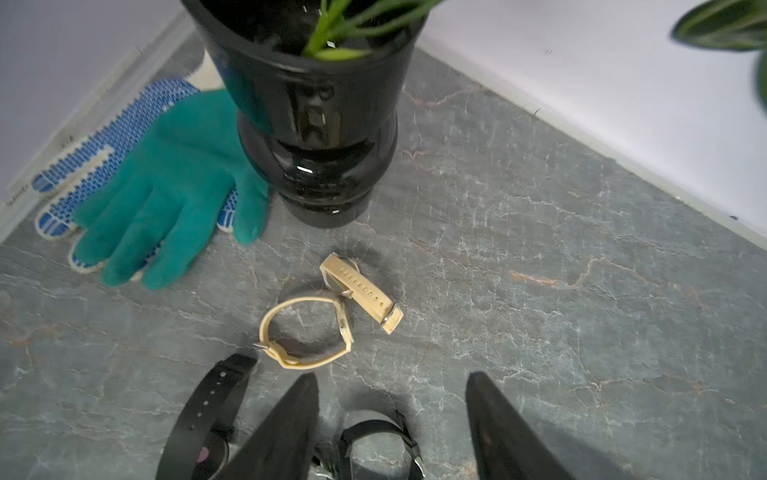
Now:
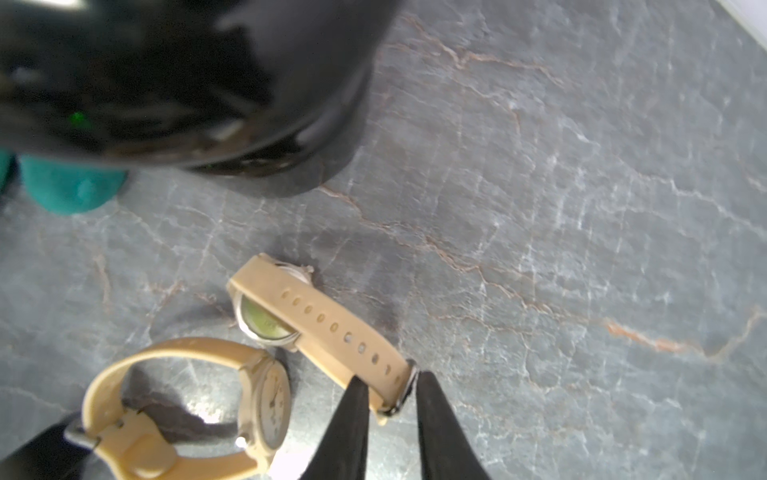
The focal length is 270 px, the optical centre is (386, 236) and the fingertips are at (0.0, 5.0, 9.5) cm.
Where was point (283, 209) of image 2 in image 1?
[337, 233]
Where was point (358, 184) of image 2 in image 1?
[372, 217]
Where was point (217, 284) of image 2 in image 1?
[309, 273]
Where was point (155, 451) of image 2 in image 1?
[289, 356]
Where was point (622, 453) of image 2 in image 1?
[535, 344]
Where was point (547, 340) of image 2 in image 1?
[481, 285]
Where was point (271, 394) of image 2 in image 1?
[346, 315]
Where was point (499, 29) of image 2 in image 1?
[428, 139]
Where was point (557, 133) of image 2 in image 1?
[465, 182]
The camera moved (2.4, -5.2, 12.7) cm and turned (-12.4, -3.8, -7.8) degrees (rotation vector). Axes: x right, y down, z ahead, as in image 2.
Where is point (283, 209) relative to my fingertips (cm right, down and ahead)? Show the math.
Same point in image 1: (337, 233)
Lens distortion: small
Without the rotation = (337, 233) rotated by (12.4, 3.8, 7.8) degrees = (359, 168)
Disparity in x = 359 − 283 = 76 px
Pixels from centre = 359 − 386 = -27 px
Depth = (focal length × move right − pixels from centre × move ahead) / disparity = (270 × 2.4 − (-27) × 12.7) / 76 = (648 − (-342.9)) / 76 = 990.9 / 76 = 13.0 cm
Right of the camera = (x − centre x) × depth / focal length = (283 − 386) × 13.0 / 270 = -5.0 cm
Down from the camera = (y − centre y) × depth / focal length = (209 − 236) × 13.0 / 270 = -1.3 cm
Offset = (right, down, depth) − fingertips = (-5.0, -1.3, 13.0) − (0.0, 5.0, 9.5) = (-5.0, -6.3, 3.5) cm
If I closed now, would that point be between the fingertips? no
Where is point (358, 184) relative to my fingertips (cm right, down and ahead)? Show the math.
Same point in image 1: (372, 217)
Lens distortion: small
Without the rotation = (372, 217) rotated by (12.4, 3.8, 7.8) degrees = (397, 156)
Disparity in x = 397 − 358 = 39 px
Pixels from centre = 397 − 386 = 11 px
Depth = (focal length × move right − pixels from centre × move ahead) / disparity = (270 × 2.4 − 11 × 12.7) / 39 = (648 − 139.7) / 39 = 508.3 / 39 = 13.0 cm
Right of the camera = (x − centre x) × depth / focal length = (358 − 386) × 13.0 / 270 = -1.3 cm
Down from the camera = (y − centre y) × depth / focal length = (184 − 236) × 13.0 / 270 = -2.5 cm
Offset = (right, down, depth) − fingertips = (-1.3, -2.5, 13.0) − (0.0, 5.0, 9.5) = (-1.3, -7.5, 3.5) cm
If I closed now, would that point be between the fingertips? no
